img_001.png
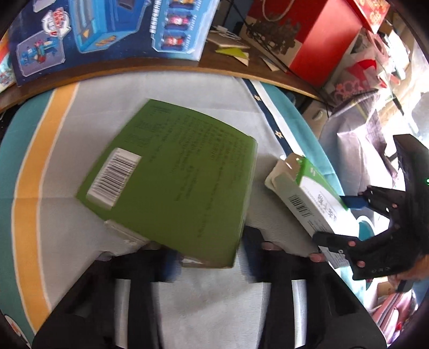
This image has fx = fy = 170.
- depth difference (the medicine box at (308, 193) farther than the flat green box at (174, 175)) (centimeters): 4.8
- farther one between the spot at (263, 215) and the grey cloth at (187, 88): grey cloth at (187, 88)
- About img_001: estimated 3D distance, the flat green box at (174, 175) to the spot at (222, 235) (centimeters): 4.2
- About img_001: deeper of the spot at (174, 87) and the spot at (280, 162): spot at (174, 87)
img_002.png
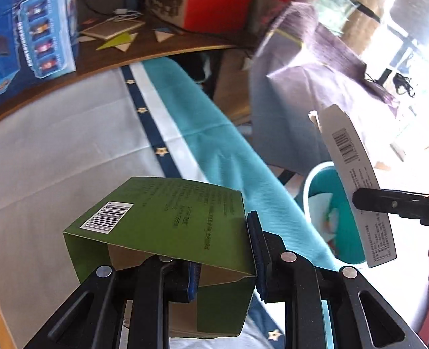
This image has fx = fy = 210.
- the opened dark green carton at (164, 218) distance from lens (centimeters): 10.5
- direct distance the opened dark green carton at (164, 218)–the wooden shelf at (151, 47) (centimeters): 43.0
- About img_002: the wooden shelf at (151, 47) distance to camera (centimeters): 38.3
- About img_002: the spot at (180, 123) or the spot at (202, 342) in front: spot at (202, 342)
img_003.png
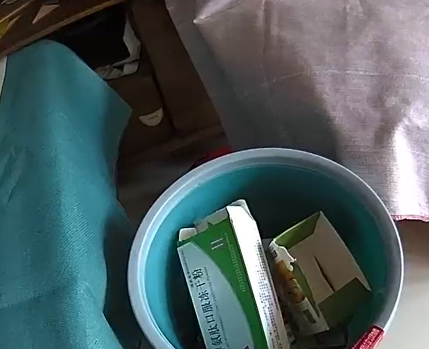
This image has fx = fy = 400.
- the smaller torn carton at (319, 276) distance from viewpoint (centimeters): 34.8
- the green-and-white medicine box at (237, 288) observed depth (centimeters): 34.0
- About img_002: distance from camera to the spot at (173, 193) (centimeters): 13.7
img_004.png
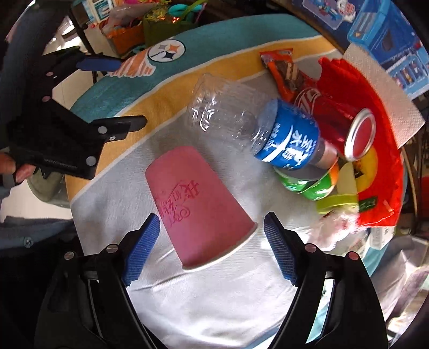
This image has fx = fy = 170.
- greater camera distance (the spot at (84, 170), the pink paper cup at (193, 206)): pink paper cup at (193, 206)
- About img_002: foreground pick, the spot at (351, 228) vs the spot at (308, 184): spot at (308, 184)
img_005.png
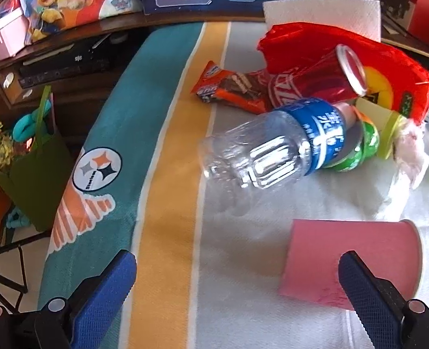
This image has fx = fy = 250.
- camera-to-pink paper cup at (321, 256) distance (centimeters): 13.6
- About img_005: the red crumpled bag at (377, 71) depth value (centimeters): 19.8
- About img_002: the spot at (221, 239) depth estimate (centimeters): 9.7
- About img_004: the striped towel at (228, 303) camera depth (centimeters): 13.3
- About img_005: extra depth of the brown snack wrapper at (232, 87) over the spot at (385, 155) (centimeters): 5.4
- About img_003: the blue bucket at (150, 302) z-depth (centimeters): 32.3
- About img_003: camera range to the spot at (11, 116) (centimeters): 44.4
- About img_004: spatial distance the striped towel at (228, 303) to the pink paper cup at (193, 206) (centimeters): 12.3
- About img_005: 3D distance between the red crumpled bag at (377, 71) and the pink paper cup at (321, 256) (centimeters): 19.5
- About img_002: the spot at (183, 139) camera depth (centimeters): 28.8
